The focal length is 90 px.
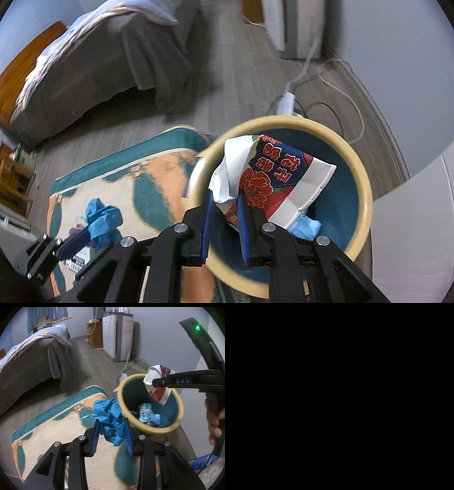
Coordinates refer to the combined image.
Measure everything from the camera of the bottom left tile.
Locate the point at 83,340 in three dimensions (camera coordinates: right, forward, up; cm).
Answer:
(-80.1, 185.5, 161.7)

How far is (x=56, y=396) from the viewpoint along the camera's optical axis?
60.9 centimetres

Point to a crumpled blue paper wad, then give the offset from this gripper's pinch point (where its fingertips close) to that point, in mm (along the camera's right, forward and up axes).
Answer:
(109, 418), offset (-4, -16, 10)

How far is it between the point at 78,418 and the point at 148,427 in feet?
0.670

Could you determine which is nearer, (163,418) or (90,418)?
(90,418)

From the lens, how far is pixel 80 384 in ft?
2.295

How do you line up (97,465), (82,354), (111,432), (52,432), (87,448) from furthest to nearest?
(82,354)
(52,432)
(97,465)
(111,432)
(87,448)

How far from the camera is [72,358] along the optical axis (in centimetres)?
106.0

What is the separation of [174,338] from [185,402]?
1.572ft

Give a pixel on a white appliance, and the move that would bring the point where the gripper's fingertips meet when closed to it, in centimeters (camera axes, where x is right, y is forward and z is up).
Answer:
(118, 335), offset (5.6, 57.3, 69.3)

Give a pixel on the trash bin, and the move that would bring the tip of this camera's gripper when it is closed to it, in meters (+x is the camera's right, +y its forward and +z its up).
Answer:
[181, 408], offset (0.250, 0.111, 0.004)

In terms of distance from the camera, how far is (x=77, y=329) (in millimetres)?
1934

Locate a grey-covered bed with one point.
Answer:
(28,353)

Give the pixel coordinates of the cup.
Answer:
[158,387]

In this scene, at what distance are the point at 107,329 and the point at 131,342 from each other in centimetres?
32.3

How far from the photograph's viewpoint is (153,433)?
19.9 cm

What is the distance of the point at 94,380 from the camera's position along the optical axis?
72.6 cm

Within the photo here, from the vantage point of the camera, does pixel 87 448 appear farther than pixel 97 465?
No

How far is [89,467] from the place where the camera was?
6.48 inches

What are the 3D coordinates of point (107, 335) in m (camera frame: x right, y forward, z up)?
(-0.060, 0.809, 0.759)

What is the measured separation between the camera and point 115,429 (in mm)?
114

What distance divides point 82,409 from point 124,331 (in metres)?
0.873

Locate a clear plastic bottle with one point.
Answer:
[144,411]
